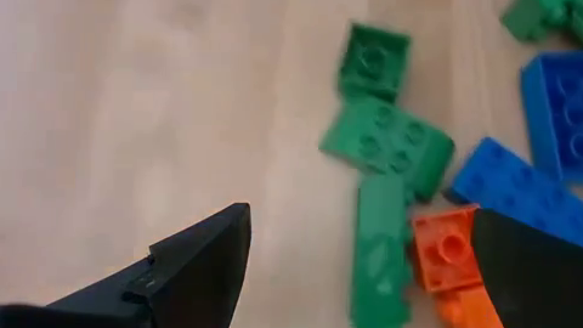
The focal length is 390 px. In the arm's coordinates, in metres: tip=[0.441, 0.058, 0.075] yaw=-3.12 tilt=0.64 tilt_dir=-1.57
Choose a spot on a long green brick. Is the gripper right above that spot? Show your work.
Long green brick: pixel (379, 254)
Spot straight below the gripper: (353, 243)
Offset right in the image ≈ 0.011 m
Offset up in the image ≈ -0.005 m
Image right, in the arm's axes = (cos(yaw), sin(yaw)) = (cos(-3.12), sin(-3.12)) = (-1.000, -0.022)
Image up, in the arm's axes = (-sin(yaw), cos(yaw)) = (0.022, -1.000)
Move = offset right × image right + offset up × image up = 0.011 × (-1.000, -0.022) + (-0.005) × (0.022, -1.000) = (-0.011, 0.005) m
New position = tip + move = (0.441, 0.058) + (-0.011, 0.005) = (0.430, 0.063) m
Length of the move = √((-0.011)² + 0.005²) = 0.012 m
Lined up (within 0.02 m)? 0.012 < 0.02, so yes
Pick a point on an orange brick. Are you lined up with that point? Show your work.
Orange brick: pixel (456, 270)
Spot straight below the gripper: (353, 243)
Offset right in the image ≈ 0.045 m
Offset up in the image ≈ -0.011 m
Image right, in the arm's axes = (cos(yaw), sin(yaw)) = (cos(-3.12), sin(-3.12)) = (-1.000, -0.022)
Image up, in the arm's axes = (-sin(yaw), cos(yaw)) = (0.022, -1.000)
Move = offset right × image right + offset up × image up = 0.045 × (-1.000, -0.022) + (-0.011) × (0.022, -1.000) = (-0.045, 0.010) m
New position = tip + move = (0.441, 0.058) + (-0.045, 0.010) = (0.396, 0.068) m
Length of the move = √((-0.045)² + 0.010²) = 0.046 m
Lined up (within 0.02 m)? 0.046 ≥ 0.02, so no
